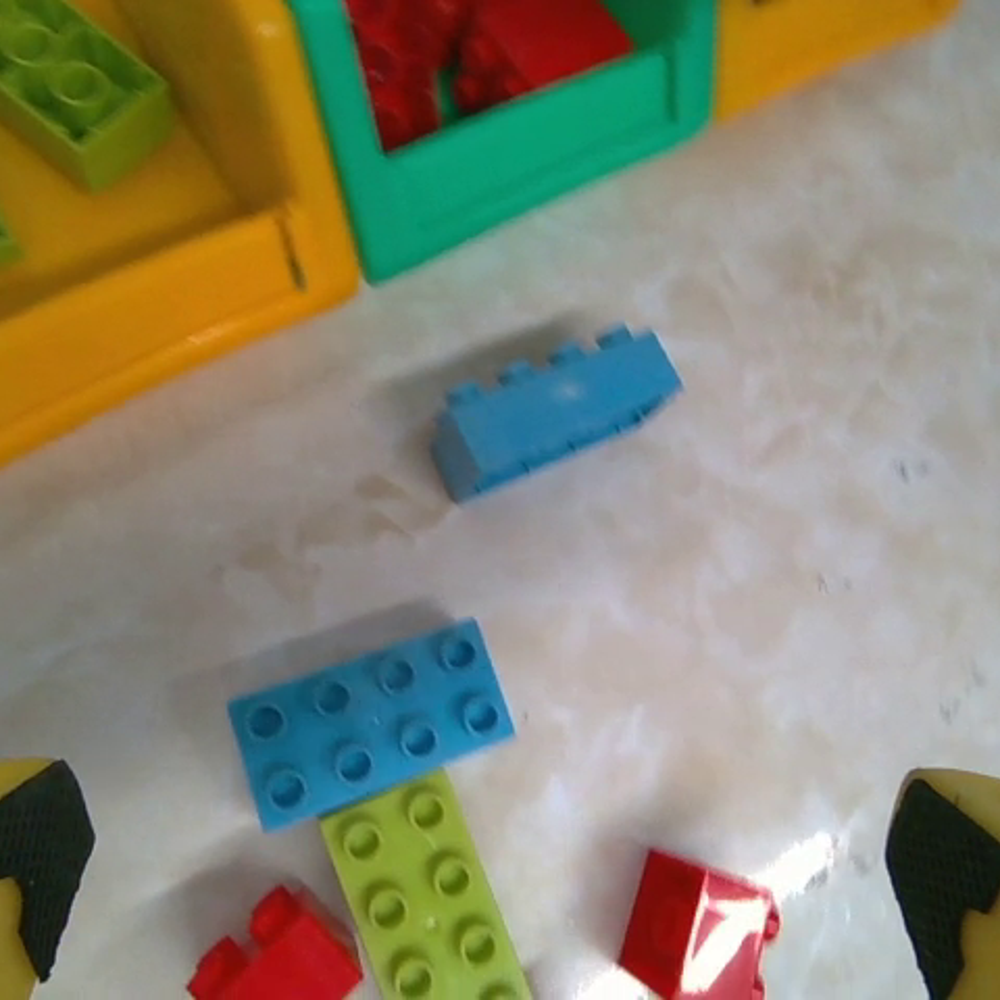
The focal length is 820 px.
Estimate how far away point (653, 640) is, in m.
0.237
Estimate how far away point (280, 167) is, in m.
0.188
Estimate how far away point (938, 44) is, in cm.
32.3
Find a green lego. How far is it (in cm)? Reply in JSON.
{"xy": [401, 844], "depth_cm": 19.2}
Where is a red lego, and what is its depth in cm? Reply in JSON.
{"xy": [703, 926], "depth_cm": 19.6}
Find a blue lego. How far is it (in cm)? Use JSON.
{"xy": [332, 738], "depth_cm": 19.3}
